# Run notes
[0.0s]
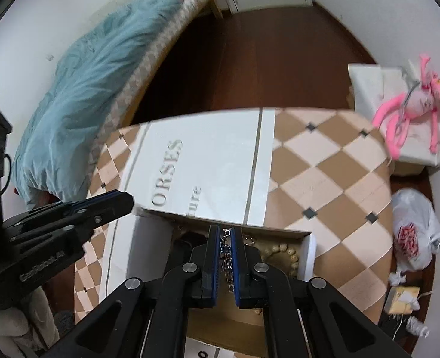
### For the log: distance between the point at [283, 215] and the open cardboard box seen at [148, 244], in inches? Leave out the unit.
6.4

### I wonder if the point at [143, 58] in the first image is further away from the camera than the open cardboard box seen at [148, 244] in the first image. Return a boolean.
true

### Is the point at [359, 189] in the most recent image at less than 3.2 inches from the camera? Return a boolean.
false

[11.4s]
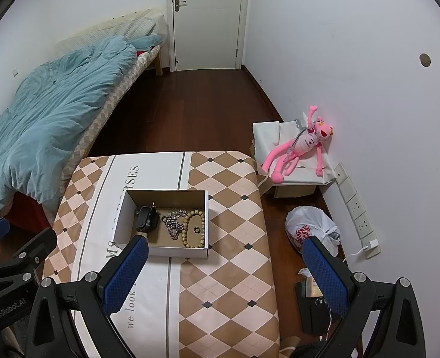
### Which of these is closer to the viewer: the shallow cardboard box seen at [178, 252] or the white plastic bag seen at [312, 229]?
shallow cardboard box

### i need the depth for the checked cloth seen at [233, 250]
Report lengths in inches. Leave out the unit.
14.0

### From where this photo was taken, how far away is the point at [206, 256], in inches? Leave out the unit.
13.1

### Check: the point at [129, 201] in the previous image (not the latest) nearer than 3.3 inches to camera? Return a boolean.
false

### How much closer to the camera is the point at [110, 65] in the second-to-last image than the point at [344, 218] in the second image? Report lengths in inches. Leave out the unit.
10.6

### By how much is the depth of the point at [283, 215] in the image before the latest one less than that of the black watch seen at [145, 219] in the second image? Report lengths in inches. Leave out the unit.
5.0

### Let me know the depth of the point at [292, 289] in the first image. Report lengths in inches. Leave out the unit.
2.6

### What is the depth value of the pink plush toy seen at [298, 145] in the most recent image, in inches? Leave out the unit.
33.0

